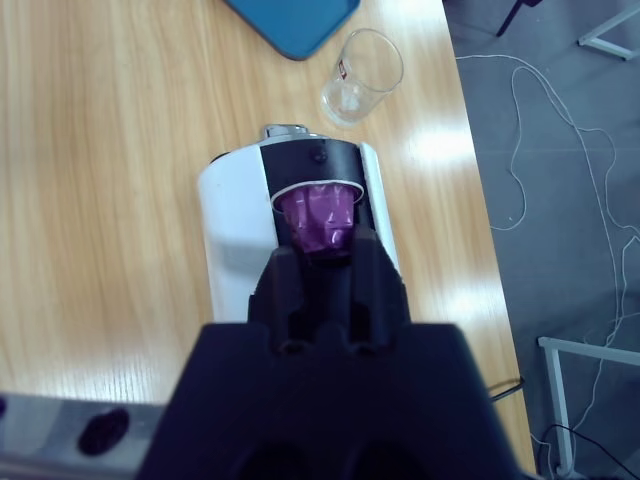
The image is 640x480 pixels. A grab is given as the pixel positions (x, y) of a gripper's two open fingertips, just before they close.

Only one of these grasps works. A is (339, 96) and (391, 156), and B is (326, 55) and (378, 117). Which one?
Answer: B

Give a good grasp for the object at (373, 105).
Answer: [[332, 48], [390, 104]]

